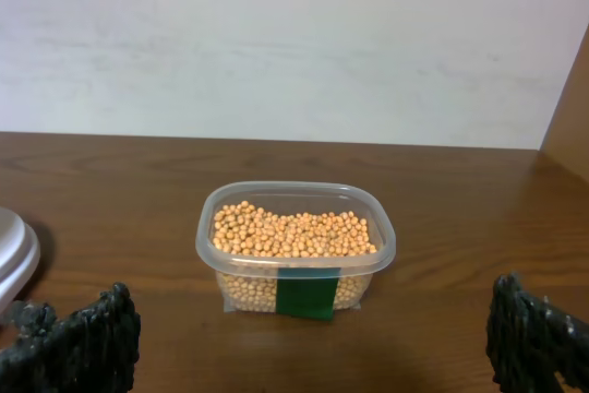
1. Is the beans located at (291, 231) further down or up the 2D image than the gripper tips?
up
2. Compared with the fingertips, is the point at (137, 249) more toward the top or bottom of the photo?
top
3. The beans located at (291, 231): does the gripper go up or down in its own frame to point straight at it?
down
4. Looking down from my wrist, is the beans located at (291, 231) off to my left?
yes
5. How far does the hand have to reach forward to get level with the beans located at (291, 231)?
0.188 metres
